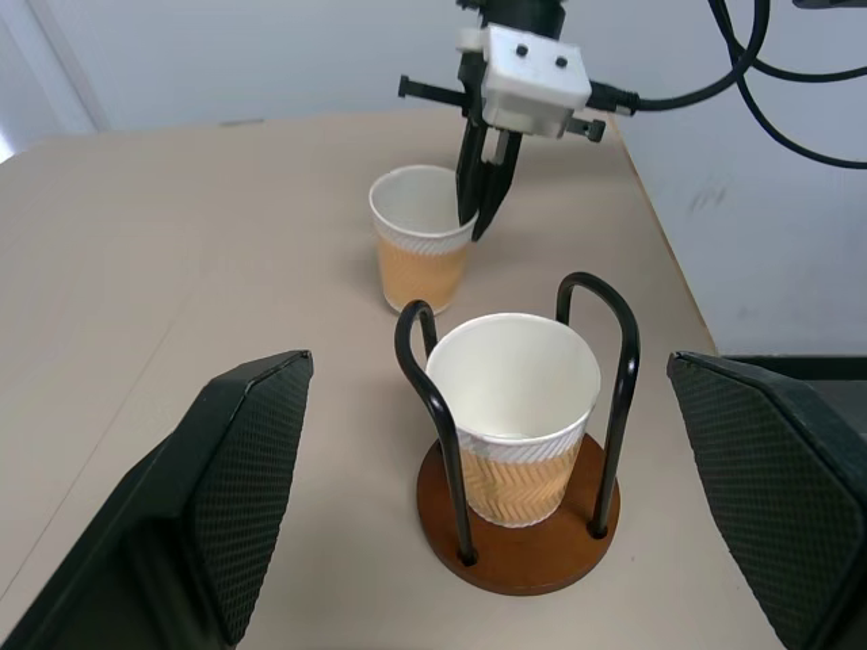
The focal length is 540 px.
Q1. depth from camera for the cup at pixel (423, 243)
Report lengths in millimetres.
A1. 330

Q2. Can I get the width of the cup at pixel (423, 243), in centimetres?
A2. 6.1

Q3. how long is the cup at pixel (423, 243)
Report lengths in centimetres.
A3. 10.0

